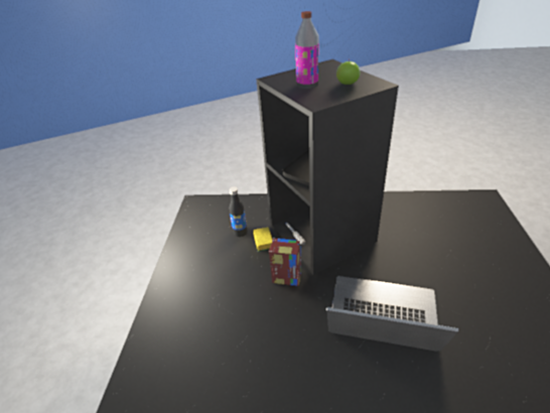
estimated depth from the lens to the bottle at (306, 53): 107 centimetres.
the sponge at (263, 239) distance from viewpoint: 153 centimetres.
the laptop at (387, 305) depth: 127 centimetres.
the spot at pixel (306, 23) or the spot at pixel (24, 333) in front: The spot at pixel (306, 23).
